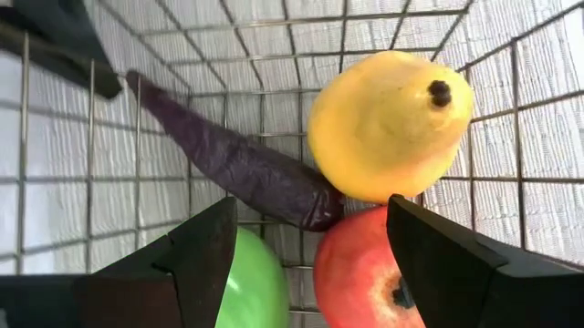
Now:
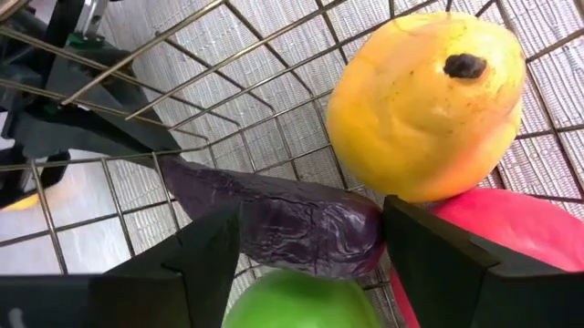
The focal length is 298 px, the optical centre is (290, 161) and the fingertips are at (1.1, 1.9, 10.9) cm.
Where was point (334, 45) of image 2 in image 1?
[339, 51]
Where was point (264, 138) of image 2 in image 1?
[243, 108]
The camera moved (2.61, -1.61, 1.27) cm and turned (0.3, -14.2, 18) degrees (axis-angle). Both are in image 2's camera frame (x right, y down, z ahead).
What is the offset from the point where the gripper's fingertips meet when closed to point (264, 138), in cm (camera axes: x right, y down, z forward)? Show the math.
Match in image 1: (243, 108)
Lens distortion: small
Without the rotation = (243, 108) rotated by (-0.3, 14.2, -18) degrees = (302, 116)
Shift in x = 302 - 264 = 38 px
Pixels from centre = 302 - 290 = 12 px
Depth = (focal length * move right - pixels from centre * move ahead) / shift = (298 * 2.61 - 12 * 1.27) / 38 = (777.78 - 15.24) / 38 = 762.54 / 38 = 20.1 cm
Right of the camera = (x - centre x) * depth / focal length = (264 - 290) * 20.1 / 298 = -1.8 cm
Down from the camera = (y - centre y) * depth / focal length = (138 - 161) * 20.1 / 298 = -1.6 cm
From the fingertips = (right, down, depth) - fingertips = (-1.8, -1.6, 20.1) - (1.1, 1.9, 10.9) = (-2.9, -3.5, 9.2) cm
Between the fingers? no
